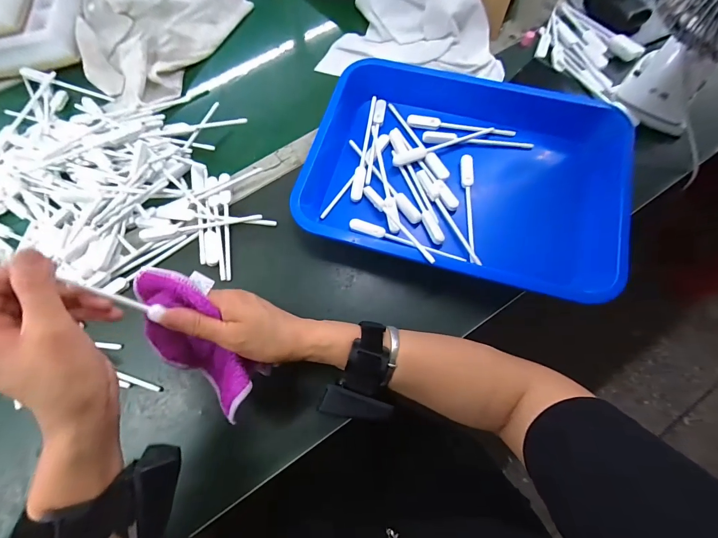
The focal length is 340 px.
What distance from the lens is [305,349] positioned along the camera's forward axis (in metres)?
0.309

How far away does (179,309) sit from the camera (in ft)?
0.936

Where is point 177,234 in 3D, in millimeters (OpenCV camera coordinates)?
(-222, -42, 418)

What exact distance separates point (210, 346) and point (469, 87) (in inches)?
17.82

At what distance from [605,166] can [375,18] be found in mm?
391

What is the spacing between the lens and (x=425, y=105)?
0.486 m

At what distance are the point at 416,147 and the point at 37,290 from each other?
1.325 feet

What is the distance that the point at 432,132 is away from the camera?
457 millimetres

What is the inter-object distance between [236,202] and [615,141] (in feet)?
1.544

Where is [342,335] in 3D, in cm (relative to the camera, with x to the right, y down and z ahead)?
(-1.6, 6.3, 31.9)

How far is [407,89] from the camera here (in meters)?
0.471

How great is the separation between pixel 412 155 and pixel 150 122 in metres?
0.359

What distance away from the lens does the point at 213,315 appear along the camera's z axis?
0.294m

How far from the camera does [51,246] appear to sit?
392mm

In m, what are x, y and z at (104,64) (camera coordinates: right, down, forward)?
(-0.379, -0.305, 0.509)

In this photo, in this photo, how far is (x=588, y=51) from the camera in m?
0.487

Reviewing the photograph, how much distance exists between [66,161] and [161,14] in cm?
30.2

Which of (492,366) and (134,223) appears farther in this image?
(134,223)

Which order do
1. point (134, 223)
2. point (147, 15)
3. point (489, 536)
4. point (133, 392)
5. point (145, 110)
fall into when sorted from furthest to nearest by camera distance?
point (147, 15) → point (145, 110) → point (134, 223) → point (133, 392) → point (489, 536)

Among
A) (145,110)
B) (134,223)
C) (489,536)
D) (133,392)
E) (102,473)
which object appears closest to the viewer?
(102,473)

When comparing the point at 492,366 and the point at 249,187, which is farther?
the point at 249,187

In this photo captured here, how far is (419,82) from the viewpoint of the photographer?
46.5 cm
